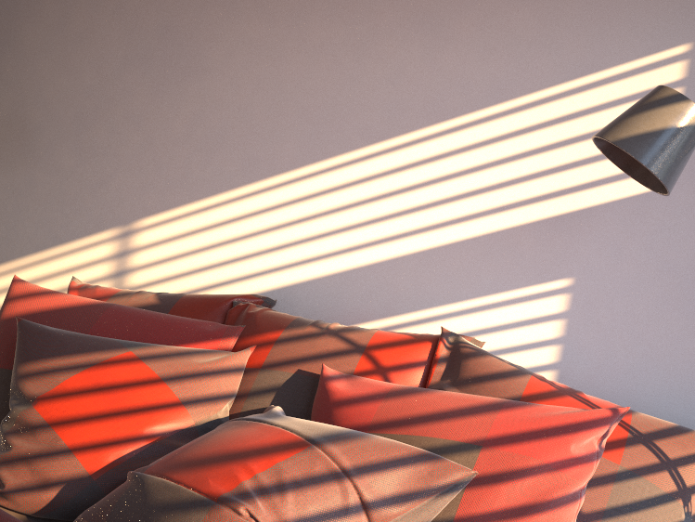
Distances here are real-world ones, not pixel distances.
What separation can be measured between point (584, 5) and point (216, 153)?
4.09ft

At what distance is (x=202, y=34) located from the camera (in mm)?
2860

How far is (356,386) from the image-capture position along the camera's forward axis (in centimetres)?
195

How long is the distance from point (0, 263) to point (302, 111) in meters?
1.41

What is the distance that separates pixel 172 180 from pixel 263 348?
900 millimetres

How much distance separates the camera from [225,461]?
1.53 metres

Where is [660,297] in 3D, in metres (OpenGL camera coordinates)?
(0.81, -0.10, -2.13)

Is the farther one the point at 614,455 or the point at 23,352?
the point at 23,352

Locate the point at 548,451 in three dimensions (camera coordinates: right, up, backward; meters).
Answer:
(0.40, -0.38, -1.62)

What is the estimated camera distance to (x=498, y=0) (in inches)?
94.3

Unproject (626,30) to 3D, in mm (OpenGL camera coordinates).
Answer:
(746, 614, -2228)

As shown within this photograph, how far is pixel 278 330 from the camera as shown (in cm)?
229

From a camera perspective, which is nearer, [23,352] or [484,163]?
[23,352]

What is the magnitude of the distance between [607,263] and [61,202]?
1.99 metres

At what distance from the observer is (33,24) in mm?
3227

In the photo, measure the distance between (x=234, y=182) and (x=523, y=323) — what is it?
3.54 feet

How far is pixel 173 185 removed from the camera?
287 cm

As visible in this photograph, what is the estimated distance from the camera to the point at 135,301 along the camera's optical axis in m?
2.55

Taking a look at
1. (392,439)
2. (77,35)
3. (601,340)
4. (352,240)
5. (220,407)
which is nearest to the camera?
(392,439)

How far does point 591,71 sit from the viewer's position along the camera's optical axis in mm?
2259

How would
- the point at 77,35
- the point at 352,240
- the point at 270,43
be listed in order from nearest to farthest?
the point at 352,240 → the point at 270,43 → the point at 77,35

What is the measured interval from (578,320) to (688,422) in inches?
14.9

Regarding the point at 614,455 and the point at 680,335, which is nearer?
the point at 614,455
